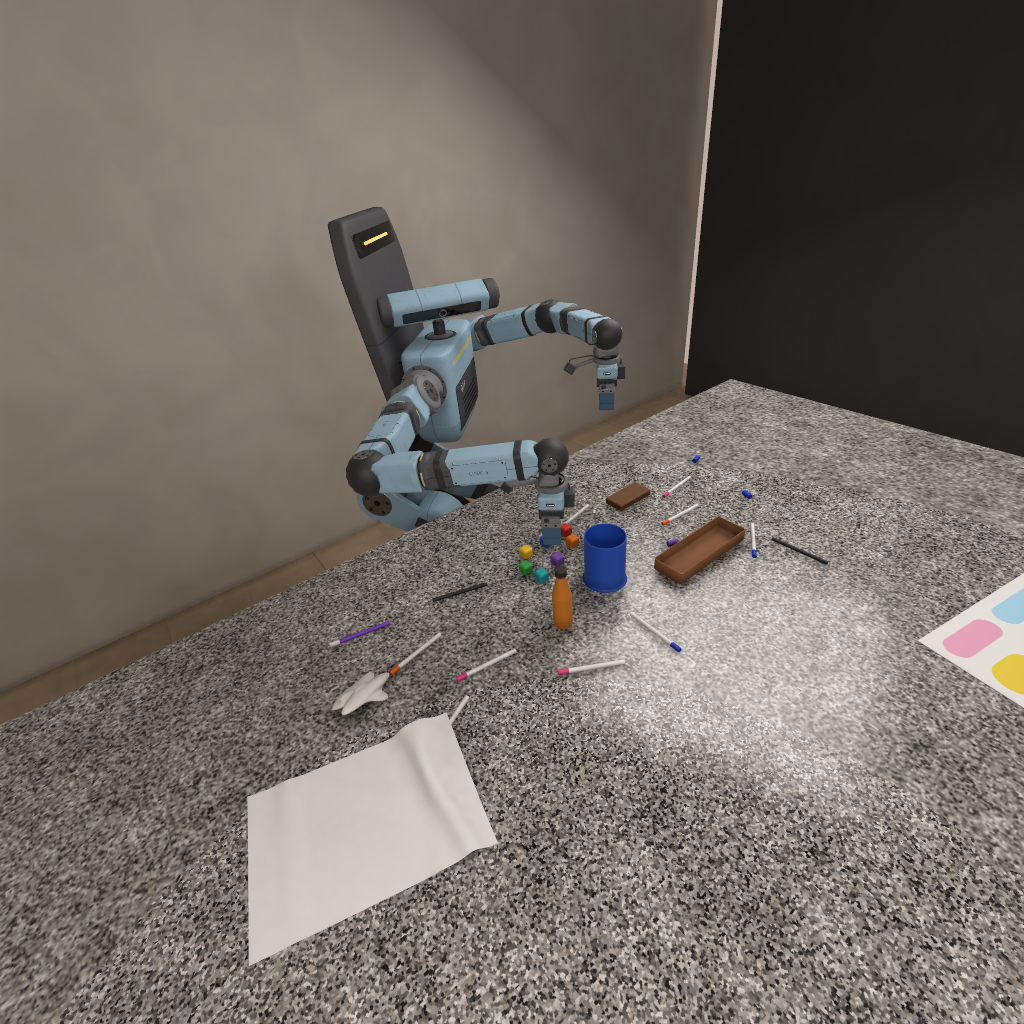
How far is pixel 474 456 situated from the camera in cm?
109.9

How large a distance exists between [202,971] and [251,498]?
2025mm

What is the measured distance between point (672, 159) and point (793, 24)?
0.761m

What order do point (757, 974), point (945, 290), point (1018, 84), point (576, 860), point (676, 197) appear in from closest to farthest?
point (757, 974), point (576, 860), point (1018, 84), point (945, 290), point (676, 197)

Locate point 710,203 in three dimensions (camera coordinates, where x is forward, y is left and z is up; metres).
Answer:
(3.286, -1.204, 1.872)

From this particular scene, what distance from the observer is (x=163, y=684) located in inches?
46.73

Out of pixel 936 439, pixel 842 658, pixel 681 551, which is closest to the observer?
pixel 842 658

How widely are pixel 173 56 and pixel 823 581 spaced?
8.190ft

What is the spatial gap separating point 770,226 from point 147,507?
11.392 feet

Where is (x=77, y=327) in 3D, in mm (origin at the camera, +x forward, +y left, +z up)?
(1878, 1507, 640)

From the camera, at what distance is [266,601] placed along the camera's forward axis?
138.4cm

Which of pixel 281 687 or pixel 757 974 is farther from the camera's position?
pixel 281 687

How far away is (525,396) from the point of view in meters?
3.245

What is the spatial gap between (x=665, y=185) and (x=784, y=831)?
11.364ft

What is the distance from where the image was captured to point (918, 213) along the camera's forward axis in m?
2.522

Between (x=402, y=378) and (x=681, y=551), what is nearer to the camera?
(x=681, y=551)

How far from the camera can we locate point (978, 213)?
92.90 inches

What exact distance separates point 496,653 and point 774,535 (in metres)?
0.802

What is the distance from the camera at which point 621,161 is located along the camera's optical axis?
2.976 m

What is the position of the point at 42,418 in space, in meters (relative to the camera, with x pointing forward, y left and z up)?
(1.921, 1.665, 0.332)

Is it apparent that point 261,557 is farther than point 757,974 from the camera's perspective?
Yes

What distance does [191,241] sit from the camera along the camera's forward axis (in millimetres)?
1973

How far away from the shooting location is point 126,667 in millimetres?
1238
